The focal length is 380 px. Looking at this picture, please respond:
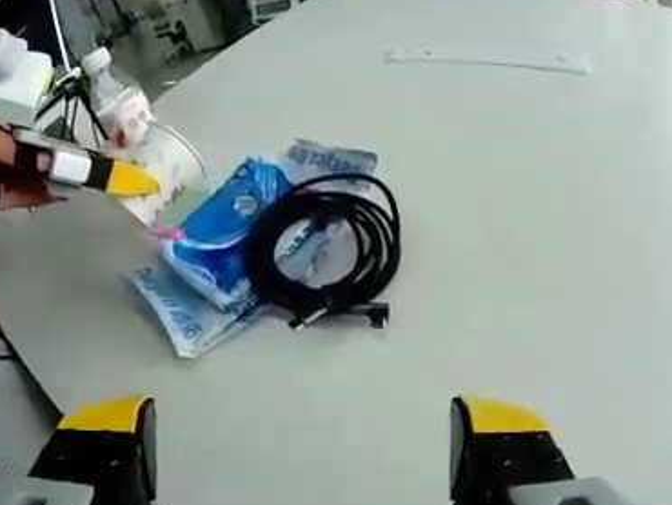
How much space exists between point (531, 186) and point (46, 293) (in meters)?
0.480

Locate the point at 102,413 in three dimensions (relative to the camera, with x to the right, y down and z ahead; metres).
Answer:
(-0.063, 0.047, 0.086)

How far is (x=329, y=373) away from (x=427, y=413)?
0.062 meters

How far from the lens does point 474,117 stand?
357mm

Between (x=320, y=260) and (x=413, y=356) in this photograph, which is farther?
(x=320, y=260)

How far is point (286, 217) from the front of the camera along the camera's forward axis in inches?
11.14

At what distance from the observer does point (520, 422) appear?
0.283 ft

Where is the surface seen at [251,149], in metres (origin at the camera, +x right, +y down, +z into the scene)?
(-0.093, -0.115, 0.410)

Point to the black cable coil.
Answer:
(326, 247)

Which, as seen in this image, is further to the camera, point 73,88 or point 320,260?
point 73,88

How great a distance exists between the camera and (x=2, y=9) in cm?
43.3

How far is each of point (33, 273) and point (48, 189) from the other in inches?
6.99

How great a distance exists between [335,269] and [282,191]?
0.279ft

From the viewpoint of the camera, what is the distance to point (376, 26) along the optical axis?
2.104 feet

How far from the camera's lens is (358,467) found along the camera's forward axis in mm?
174

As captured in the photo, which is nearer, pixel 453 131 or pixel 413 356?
pixel 413 356

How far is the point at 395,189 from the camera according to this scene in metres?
0.310

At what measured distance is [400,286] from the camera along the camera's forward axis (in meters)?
0.246
